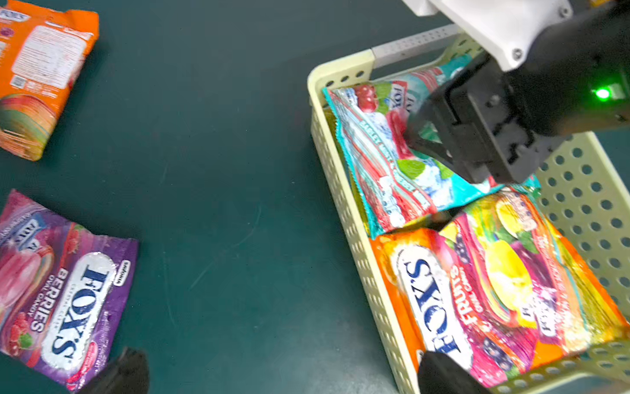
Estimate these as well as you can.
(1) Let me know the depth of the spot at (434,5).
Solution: 17.0 cm
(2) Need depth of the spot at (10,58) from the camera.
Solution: 28.8 cm
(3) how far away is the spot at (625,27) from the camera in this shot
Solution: 13.3 cm
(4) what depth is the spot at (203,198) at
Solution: 29.5 cm
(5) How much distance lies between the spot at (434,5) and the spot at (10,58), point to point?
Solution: 42.2 cm
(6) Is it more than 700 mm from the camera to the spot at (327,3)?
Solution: nope
